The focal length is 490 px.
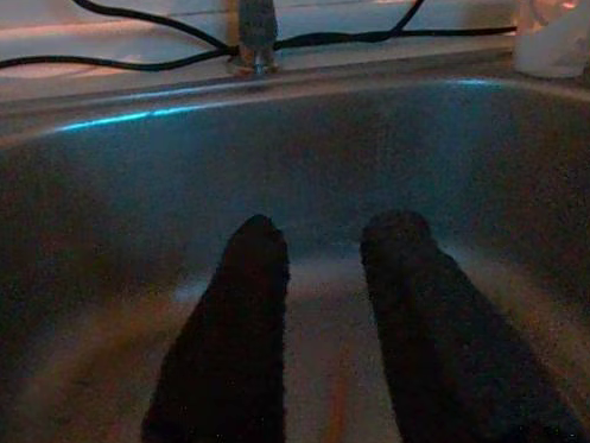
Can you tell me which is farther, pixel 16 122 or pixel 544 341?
pixel 544 341

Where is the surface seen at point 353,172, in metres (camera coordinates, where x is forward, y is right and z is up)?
(0.374, 0.045, 0.038)

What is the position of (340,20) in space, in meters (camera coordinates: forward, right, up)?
(0.413, 0.039, 0.175)

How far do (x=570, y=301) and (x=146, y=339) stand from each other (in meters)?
0.319

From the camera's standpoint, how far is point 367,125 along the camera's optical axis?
360 mm

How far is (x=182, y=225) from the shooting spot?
352mm

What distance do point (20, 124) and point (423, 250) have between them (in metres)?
0.294

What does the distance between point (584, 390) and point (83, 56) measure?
1.415 feet

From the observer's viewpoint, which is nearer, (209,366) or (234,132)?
(209,366)

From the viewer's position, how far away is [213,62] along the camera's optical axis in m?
0.375

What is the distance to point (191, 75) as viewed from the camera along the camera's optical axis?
14.14 inches

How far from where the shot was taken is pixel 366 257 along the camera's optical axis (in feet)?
0.308

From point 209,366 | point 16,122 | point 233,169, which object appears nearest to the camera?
point 209,366

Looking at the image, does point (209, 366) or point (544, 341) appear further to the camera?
point (544, 341)

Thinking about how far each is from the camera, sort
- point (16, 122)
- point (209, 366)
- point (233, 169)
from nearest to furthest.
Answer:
point (209, 366) → point (16, 122) → point (233, 169)

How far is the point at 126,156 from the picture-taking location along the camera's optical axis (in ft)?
1.038

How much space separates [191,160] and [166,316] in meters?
0.122

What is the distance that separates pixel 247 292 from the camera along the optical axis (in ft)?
0.243

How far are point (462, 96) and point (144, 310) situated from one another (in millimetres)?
291

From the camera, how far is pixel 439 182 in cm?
38.7

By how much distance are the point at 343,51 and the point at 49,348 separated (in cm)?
31.8

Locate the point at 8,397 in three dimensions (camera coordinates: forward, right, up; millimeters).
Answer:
(288, -172, -106)

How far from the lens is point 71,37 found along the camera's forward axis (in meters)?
0.347
